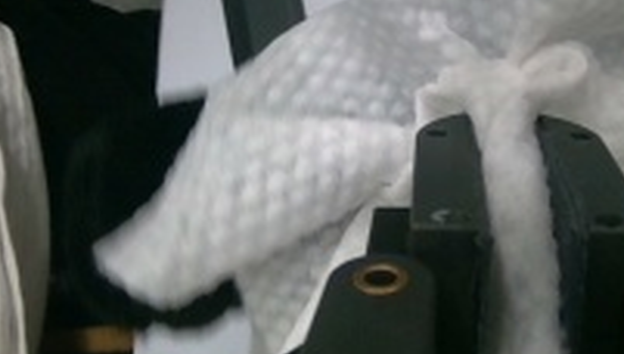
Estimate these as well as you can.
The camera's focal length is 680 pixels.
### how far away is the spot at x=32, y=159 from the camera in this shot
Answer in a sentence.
Its depth is about 0.354 meters.

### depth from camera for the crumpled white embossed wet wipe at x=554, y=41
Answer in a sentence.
The camera is 0.097 meters from the crumpled white embossed wet wipe at x=554, y=41.

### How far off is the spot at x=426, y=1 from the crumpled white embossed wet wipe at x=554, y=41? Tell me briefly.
About 0.020 meters apart.

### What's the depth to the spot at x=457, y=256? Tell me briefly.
0.070 meters from the camera.

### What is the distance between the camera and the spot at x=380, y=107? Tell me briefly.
Somewhere near 0.097 meters.

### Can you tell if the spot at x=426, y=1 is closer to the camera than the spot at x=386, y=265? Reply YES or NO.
NO

